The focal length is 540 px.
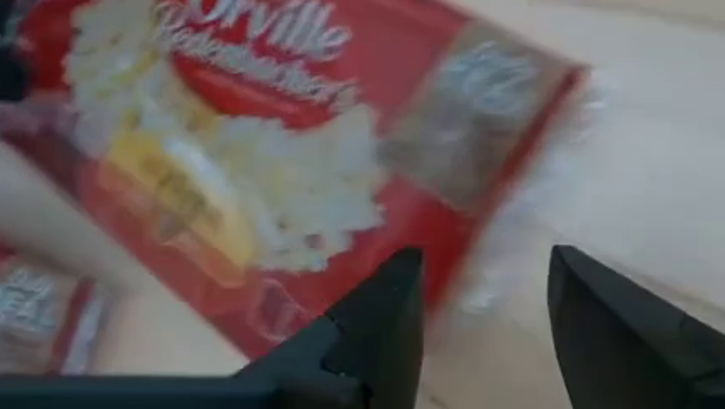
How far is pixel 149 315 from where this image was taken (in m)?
0.176

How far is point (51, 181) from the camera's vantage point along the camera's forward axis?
203mm

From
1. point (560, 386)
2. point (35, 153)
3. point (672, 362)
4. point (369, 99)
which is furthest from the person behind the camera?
point (35, 153)

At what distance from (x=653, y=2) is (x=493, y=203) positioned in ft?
0.211

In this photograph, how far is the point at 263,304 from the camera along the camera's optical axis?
16.0 cm

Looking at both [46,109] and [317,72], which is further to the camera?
[46,109]

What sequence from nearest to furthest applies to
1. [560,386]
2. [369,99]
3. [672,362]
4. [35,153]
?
1. [672,362]
2. [560,386]
3. [369,99]
4. [35,153]

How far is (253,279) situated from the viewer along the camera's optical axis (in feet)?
0.533

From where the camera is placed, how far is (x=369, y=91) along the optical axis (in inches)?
6.12

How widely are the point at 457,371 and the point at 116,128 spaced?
5.44 inches

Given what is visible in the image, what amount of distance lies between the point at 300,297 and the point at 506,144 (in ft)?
0.229

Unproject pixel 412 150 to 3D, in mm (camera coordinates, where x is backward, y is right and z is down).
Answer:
(-147, 14, -15)

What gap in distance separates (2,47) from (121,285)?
8.1cm

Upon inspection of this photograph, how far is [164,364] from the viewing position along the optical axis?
171 millimetres

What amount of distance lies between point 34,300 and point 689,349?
0.193 m

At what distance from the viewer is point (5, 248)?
202 millimetres

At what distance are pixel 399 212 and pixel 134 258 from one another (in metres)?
0.089

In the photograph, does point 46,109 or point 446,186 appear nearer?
point 446,186

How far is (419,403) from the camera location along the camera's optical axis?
0.450 ft

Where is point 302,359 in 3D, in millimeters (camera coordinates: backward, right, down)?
(-65, -7, 18)

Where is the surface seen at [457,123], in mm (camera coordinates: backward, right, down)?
(-143, 26, -22)

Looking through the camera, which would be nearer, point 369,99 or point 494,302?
point 494,302

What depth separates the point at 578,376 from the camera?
8.5 cm
